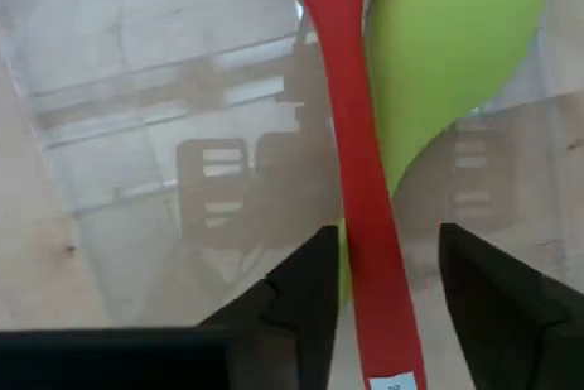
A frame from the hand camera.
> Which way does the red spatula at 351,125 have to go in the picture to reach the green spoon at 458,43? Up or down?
Up.
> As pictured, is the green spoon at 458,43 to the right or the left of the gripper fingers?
Right.
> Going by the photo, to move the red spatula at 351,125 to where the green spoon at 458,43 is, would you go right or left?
Right.
